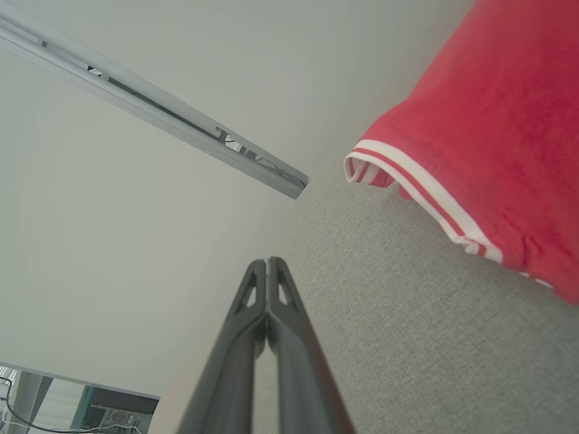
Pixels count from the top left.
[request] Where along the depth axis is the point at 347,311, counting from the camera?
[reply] roughly 25.7 centimetres
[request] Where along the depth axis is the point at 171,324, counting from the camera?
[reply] roughly 90.7 centimetres
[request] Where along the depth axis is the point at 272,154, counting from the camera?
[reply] roughly 73.5 centimetres
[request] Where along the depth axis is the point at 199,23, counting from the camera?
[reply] roughly 59.4 centimetres
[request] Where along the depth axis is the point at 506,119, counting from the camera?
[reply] roughly 16.6 centimetres
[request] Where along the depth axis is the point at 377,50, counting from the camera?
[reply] roughly 67.3 centimetres
